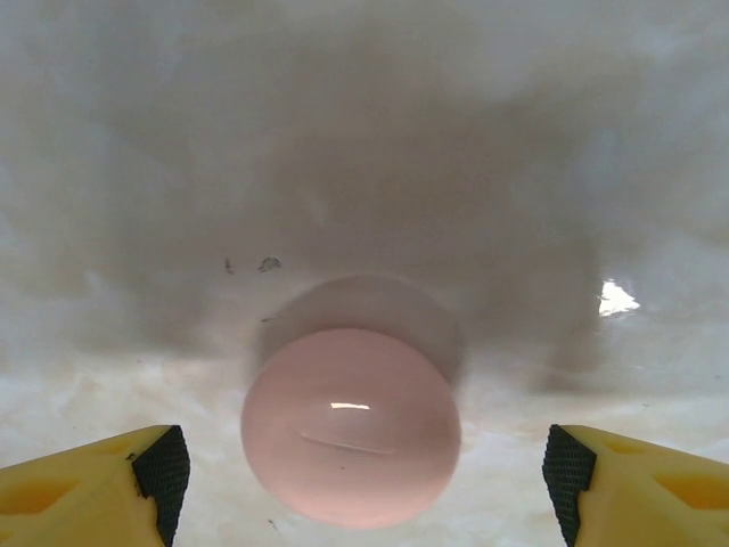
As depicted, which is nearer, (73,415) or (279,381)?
(279,381)

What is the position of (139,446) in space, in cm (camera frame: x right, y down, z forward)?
(-4.0, 3.0, 7.9)

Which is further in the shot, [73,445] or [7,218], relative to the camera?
[73,445]

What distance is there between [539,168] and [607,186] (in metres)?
0.014

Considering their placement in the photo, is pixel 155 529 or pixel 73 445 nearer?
pixel 155 529

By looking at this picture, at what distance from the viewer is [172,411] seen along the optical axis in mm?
119

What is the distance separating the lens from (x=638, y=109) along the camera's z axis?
82mm

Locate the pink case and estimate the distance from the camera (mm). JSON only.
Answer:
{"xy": [351, 427], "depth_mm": 92}

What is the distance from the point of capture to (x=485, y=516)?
0.121 m

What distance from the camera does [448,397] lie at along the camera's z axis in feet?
0.326

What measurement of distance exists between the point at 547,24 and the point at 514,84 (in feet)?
0.036

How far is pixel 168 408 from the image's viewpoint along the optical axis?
0.119 meters

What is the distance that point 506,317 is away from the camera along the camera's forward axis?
0.099 m

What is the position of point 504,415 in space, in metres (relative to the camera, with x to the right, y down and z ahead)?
(0.034, 0.033, 0.109)

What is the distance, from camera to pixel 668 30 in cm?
7.7

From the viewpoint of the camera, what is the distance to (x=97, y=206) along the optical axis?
10.0cm

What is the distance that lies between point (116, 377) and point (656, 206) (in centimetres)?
13.3
